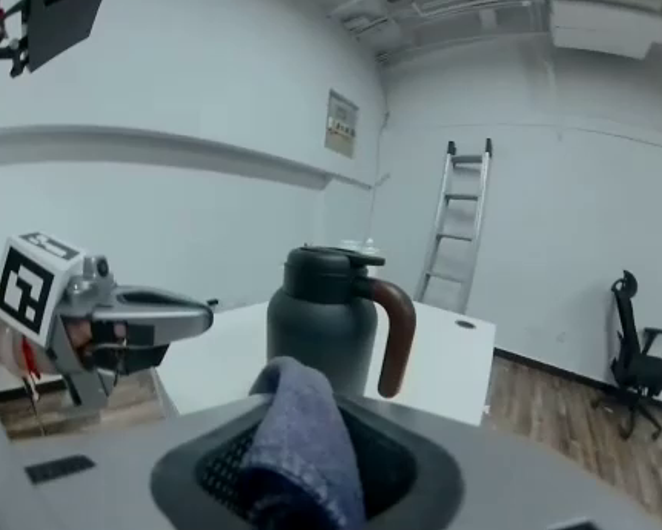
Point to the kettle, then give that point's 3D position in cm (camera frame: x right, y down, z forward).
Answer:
[326,320], at (-0.4, 5.2, 21.6)

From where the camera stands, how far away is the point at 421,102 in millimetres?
2230

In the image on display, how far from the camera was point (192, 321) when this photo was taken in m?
0.179

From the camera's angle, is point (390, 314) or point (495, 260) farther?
point (495, 260)

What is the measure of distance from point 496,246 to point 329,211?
1.606m

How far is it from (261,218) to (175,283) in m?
0.807

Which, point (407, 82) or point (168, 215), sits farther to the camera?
point (407, 82)

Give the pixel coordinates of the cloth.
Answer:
(301, 457)

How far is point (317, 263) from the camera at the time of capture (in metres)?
0.222

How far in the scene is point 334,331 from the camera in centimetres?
21.5

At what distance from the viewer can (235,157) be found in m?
1.492

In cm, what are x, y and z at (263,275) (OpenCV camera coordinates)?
(-56.3, 8.7, 187.9)

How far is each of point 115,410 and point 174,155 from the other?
1638 mm

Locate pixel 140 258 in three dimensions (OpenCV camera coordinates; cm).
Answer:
(-114.7, -5.2, 114.3)

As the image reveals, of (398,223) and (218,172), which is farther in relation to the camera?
(398,223)

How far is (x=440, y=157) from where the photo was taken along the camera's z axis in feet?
7.197

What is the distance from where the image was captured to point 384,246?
2.634 meters

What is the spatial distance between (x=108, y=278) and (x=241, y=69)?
173.4 cm

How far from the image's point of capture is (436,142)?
2193 millimetres
